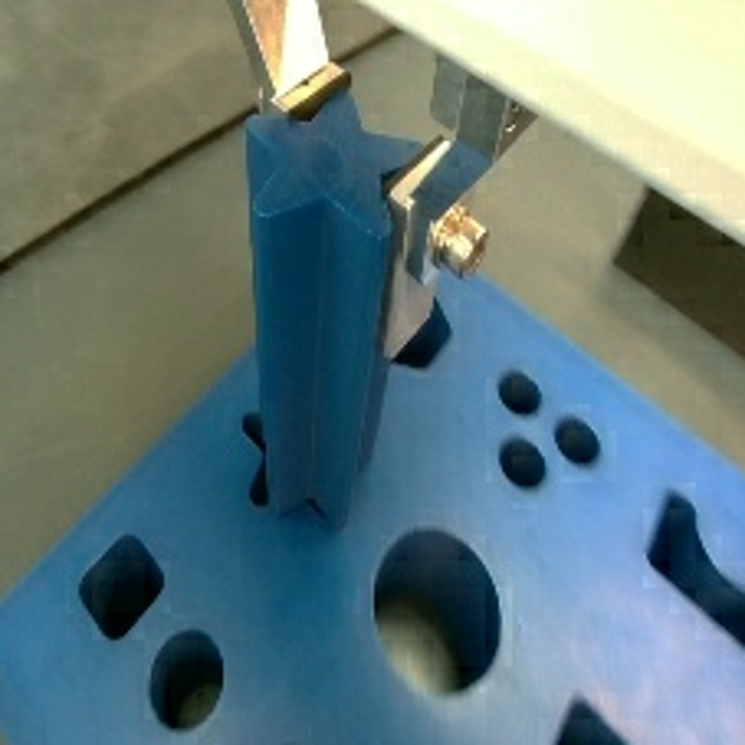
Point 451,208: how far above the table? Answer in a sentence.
Relative to the table, the height of point 451,208 is 14.5 centimetres.

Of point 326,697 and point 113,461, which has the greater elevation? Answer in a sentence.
Of point 326,697 and point 113,461, point 326,697 is higher.

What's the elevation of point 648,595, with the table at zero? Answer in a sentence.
Point 648,595 is 4.7 centimetres above the table.

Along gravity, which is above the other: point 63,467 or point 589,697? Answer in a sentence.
The one that's higher is point 589,697.

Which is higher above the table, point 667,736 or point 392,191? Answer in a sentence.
Of point 667,736 and point 392,191, point 392,191 is higher.

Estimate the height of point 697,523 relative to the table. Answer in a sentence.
Point 697,523 is 4.6 centimetres above the table.

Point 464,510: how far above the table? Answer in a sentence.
Point 464,510 is 4.7 centimetres above the table.

